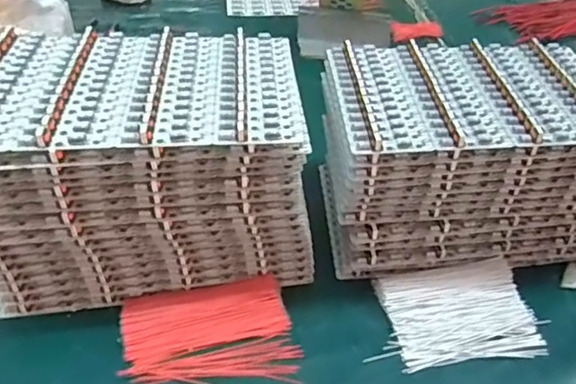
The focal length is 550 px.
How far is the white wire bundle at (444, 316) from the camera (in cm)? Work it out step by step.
Opposite edges: (364, 360), (542, 338)
Real size ≈ 18.4 cm
Size in the image = √((542 - 364)² + (360 - 338)²) = 179 px
Distance = focal length · real size / size in the image = 550 · 18.4 / 179 = 56.5 cm
